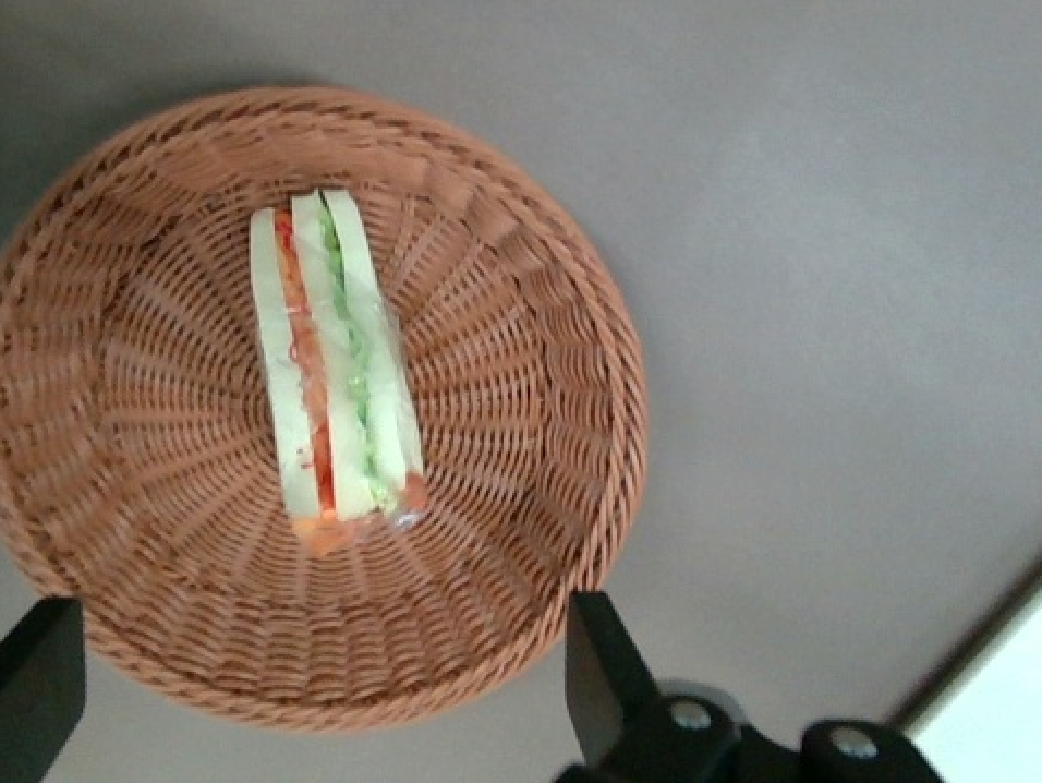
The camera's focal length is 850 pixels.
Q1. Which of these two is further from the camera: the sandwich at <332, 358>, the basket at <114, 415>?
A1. the basket

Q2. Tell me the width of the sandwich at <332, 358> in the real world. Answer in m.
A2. 0.052 m

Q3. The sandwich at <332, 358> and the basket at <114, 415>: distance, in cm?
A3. 15.0 cm

